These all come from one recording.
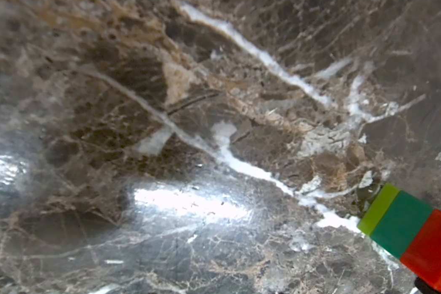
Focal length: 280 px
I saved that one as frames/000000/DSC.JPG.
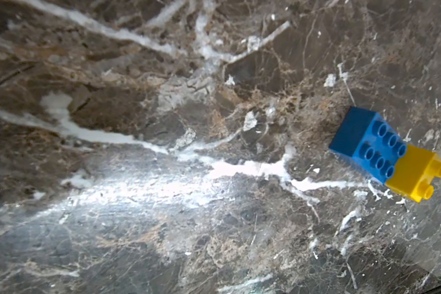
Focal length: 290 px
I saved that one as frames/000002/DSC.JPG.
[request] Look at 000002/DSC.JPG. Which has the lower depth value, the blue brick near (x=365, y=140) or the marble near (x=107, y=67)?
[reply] marble
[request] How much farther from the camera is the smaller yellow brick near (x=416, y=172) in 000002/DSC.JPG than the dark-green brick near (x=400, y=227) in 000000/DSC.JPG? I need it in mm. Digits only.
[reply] 42
